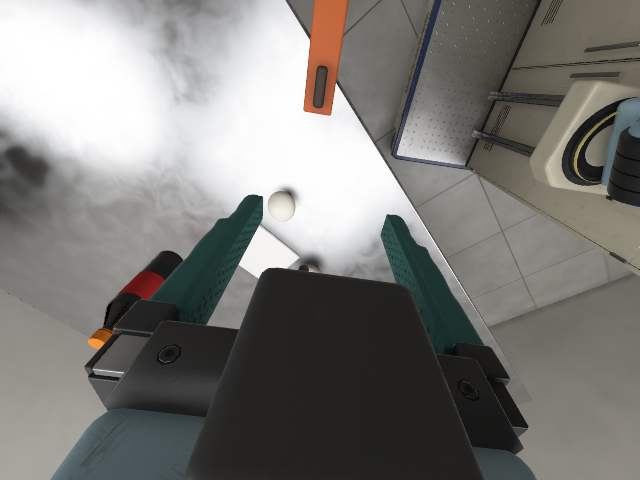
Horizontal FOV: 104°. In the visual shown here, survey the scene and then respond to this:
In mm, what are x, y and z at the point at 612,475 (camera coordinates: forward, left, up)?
(1176, -1374, -1106)

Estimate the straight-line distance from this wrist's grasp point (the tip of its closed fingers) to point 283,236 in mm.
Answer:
425

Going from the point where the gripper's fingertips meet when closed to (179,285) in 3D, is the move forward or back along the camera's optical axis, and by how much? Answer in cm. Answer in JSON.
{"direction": "back", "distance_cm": 8.3}

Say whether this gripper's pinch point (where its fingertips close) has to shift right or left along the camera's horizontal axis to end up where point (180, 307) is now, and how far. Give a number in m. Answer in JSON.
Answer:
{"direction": "left", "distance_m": 0.046}

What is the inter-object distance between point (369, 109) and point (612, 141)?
933 mm

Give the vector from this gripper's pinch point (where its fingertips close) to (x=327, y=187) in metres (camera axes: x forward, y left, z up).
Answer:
(0.350, -0.013, 0.093)

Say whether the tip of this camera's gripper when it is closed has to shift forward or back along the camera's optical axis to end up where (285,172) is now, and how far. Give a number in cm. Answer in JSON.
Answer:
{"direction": "forward", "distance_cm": 33.6}

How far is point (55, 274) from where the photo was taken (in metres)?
0.67

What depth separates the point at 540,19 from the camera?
82.4 centimetres

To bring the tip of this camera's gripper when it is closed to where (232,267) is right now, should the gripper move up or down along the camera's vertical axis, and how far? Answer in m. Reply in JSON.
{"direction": "down", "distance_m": 0.028}

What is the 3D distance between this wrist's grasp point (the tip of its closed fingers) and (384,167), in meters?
0.37

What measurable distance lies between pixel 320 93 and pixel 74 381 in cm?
168.4

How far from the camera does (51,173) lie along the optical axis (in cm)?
52.1

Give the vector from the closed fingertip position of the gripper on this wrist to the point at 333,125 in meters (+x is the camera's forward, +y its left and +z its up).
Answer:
(0.287, -0.022, 0.192)

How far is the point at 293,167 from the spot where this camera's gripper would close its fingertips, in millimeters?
358

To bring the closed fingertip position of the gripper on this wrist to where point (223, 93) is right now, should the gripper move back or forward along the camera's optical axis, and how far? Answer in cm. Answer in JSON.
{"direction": "forward", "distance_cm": 26.6}

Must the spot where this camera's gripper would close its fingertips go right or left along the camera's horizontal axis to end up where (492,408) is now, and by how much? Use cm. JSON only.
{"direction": "right", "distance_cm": 3.5}

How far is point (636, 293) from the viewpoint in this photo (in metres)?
1.57

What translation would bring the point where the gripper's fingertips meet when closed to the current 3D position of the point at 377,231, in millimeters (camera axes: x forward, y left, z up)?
(401, -128, 3)

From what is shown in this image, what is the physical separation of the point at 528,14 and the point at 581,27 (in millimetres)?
289
